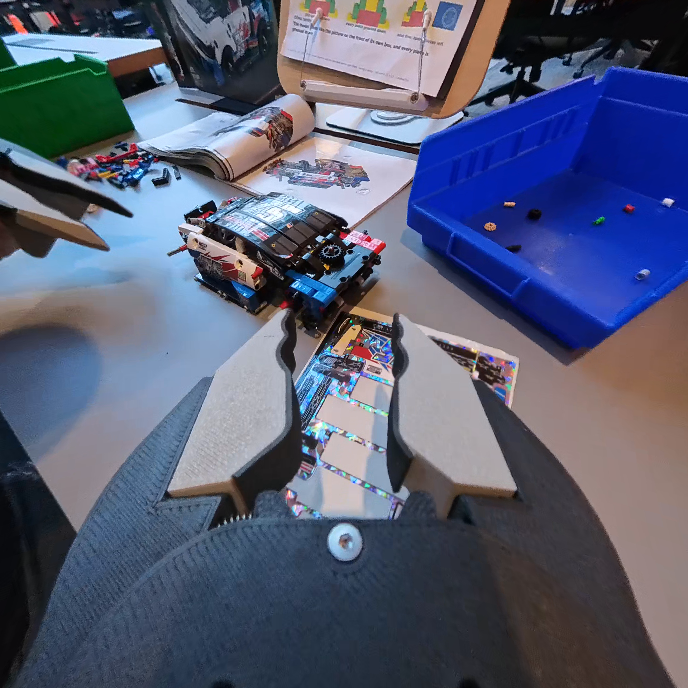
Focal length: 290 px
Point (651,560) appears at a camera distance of 16 cm.
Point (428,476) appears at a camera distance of 7 cm.
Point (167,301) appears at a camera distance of 31 cm.
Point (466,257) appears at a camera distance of 26 cm.
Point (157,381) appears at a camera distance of 25 cm.
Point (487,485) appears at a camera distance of 6 cm.
